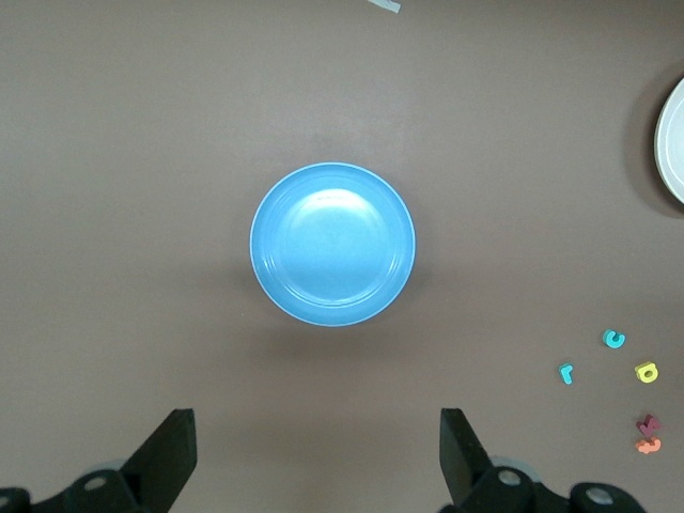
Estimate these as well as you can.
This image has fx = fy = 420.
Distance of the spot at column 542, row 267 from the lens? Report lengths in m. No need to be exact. about 0.53 m
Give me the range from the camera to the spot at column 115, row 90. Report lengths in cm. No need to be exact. about 48 cm
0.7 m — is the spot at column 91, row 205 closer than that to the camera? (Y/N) Y
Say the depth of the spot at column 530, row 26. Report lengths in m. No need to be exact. about 0.48 m
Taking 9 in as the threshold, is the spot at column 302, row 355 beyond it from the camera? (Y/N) Y
